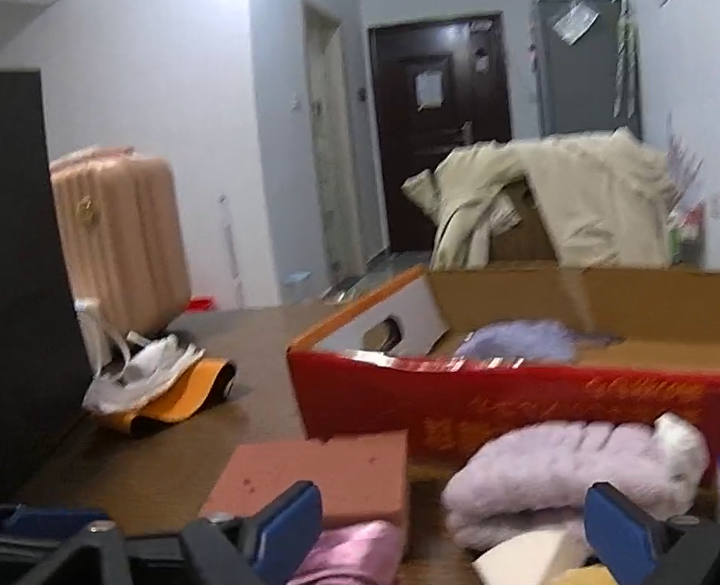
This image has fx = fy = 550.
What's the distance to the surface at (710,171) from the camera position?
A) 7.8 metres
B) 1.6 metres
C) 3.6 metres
B) 1.6 metres
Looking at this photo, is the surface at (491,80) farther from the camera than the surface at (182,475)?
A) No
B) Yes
B) Yes
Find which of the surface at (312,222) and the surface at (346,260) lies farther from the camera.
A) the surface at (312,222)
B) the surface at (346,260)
B) the surface at (346,260)
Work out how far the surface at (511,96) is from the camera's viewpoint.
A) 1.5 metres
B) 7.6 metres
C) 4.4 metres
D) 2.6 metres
C) 4.4 metres
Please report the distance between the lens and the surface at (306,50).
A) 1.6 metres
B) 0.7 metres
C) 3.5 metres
C) 3.5 metres
